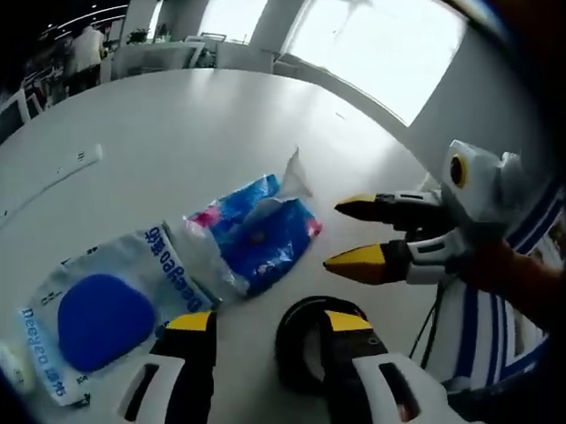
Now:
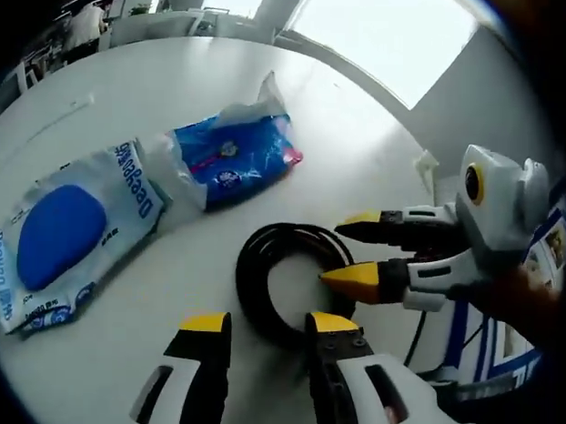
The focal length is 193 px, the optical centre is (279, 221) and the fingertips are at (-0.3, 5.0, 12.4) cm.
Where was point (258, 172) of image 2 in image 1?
[288, 256]
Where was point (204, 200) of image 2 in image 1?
[245, 291]
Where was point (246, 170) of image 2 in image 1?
[277, 256]
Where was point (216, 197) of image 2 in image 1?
[254, 287]
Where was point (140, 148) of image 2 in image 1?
[170, 233]
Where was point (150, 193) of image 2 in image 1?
[198, 293]
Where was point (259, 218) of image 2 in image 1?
[292, 295]
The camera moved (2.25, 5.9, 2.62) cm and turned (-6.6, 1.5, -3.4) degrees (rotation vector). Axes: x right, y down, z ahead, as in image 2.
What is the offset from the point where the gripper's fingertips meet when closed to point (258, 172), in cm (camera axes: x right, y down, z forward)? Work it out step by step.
Match in image 1: (288, 256)
Lens distortion: small
Without the rotation = (288, 256) rotated by (6.6, -1.5, 3.4) degrees = (281, 234)
Disparity in y = 234 − 172 = 62 px
Pixels from centre = 234 − 221 = 13 px
Depth = (focal length × move down − pixels from centre × move ahead) ÷ disparity = (193 × 5.9 − 13 × 2.62) ÷ 62 = (1138.7 − 34.06) ÷ 62 = 1104.64 ÷ 62 = 17.8 cm
Right of the camera ≈ -1.9 cm
Down from the camera ≈ -4.7 cm
Offset = (right, down, depth) − fingertips = (-1.9, -4.7, 17.8) − (-0.3, 5.0, 12.4) = (-1.6, -9.7, 5.4) cm
Would closing now pinch that exact spot? no
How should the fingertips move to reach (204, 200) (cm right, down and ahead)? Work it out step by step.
Match in image 1: (245, 291)
Lens distortion: too large to triangulate
Depth by eye ≈ 15.3 cm
Right of the camera ≈ -6.3 cm
Down from the camera ≈ -1.8 cm
Offset = (right, down, depth) − fingertips = (-6.3, -1.8, 15.3) − (-0.3, 5.0, 12.4) = (-6.0, -6.8, 2.9) cm
Would closing now pinch that exact spot? no
